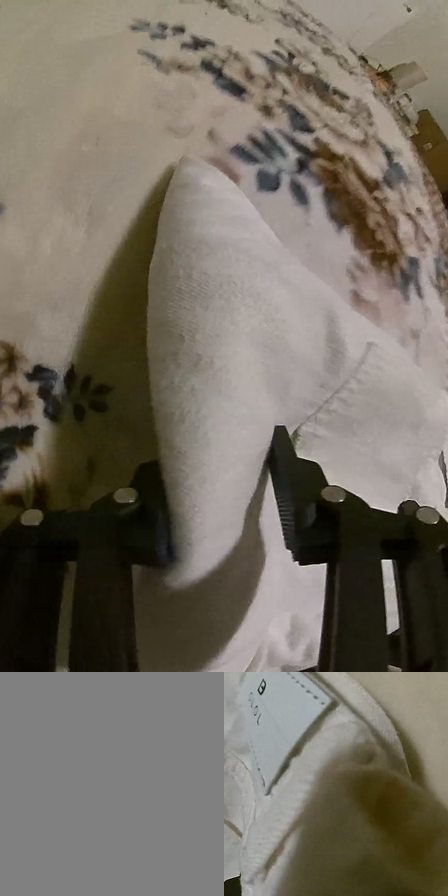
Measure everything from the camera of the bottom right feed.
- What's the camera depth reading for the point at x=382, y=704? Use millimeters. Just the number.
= 102
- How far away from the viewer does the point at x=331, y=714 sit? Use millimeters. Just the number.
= 95
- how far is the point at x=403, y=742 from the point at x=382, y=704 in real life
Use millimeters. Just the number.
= 22
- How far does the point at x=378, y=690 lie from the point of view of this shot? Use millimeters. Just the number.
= 103
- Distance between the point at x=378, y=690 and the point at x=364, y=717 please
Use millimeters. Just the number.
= 21
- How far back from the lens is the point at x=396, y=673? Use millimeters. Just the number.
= 97
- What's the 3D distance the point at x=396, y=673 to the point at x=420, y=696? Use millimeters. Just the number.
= 17
